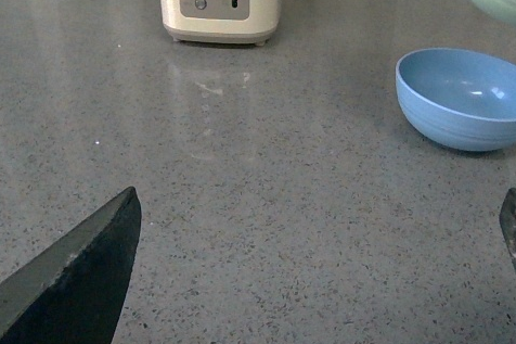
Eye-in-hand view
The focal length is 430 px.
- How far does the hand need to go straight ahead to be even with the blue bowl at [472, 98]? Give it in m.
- Something like 0.310 m.
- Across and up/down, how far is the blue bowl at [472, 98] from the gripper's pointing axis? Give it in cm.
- Move the gripper 19.2 cm right and 13.8 cm down.
